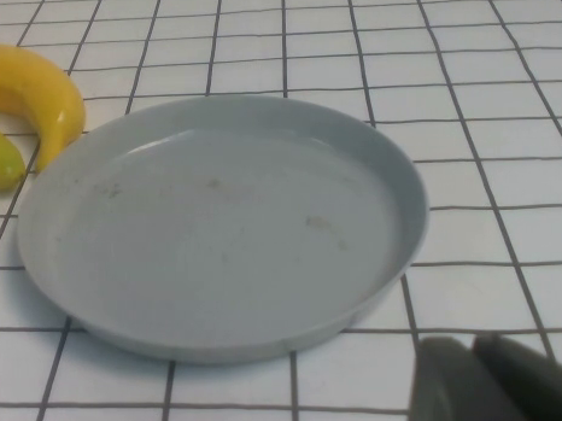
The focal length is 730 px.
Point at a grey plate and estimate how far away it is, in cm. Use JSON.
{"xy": [211, 229], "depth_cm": 35.3}
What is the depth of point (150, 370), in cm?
29.4
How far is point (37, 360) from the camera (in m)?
0.303
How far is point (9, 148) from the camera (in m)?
0.382
